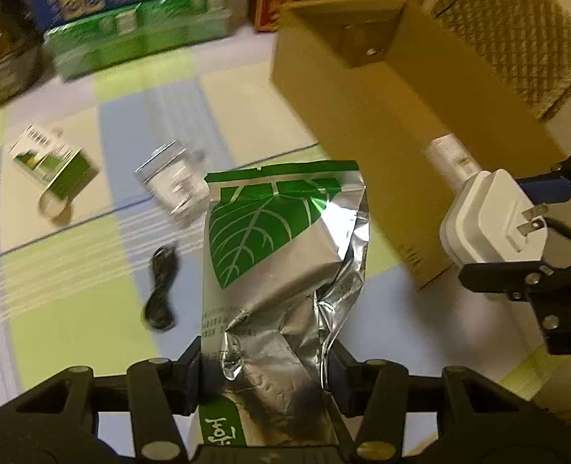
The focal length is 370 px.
Q1. For this image, determine the depth of the spot at pixel (x=471, y=282). Roughly is fine. Write numbers in words.
A1. eighteen centimetres

Q2. Is the spot at pixel (x=216, y=433) located more distant from the camera compared to the spot at pixel (x=361, y=36)? True or false?
A2. false

Q3. Measure the straight-line distance from the spot at pixel (x=33, y=48) to the spot at pixel (x=477, y=36). Roughly is fine. Write numbers in words.
A3. ninety-two centimetres

Q4. Which one is farther, camera-wise: the spot at pixel (x=477, y=36) or the spot at pixel (x=33, y=48)?
A4. the spot at pixel (x=477, y=36)

